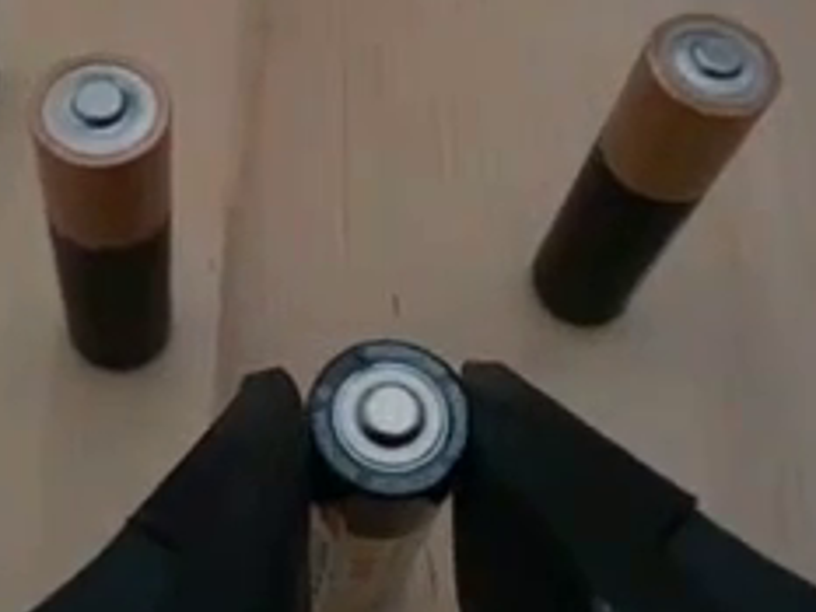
is the copper battery located at (702, 92) over 2.5 centimetres wide
(Y/N)
N
